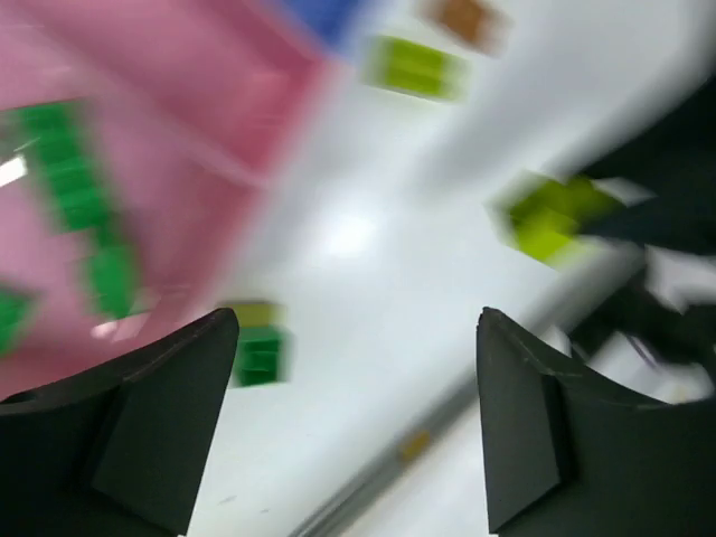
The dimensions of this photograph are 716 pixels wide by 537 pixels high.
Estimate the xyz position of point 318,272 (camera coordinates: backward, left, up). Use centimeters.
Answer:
(-34.3, 3.1, 0.0)

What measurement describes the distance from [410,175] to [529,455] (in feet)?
0.976

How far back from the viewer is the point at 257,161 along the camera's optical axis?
221 mm

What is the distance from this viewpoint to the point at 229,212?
0.741 ft

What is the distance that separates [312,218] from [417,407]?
0.782ft

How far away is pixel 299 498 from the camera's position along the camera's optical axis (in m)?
0.396

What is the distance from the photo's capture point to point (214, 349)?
13.1 centimetres

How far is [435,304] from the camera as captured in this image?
1.399ft

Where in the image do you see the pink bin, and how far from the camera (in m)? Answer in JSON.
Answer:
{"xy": [169, 66], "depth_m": 0.248}

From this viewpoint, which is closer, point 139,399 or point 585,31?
point 139,399

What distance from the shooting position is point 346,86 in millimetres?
315

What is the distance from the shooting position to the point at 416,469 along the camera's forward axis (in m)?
0.471

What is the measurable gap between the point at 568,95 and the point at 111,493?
510 millimetres

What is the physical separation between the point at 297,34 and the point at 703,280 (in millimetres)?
858

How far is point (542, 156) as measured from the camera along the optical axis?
17.94 inches

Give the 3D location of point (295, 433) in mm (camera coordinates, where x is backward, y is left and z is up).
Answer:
(-373, 53, -137)

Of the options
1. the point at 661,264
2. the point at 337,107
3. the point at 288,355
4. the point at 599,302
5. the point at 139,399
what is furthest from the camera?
the point at 661,264

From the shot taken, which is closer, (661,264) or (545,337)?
(545,337)
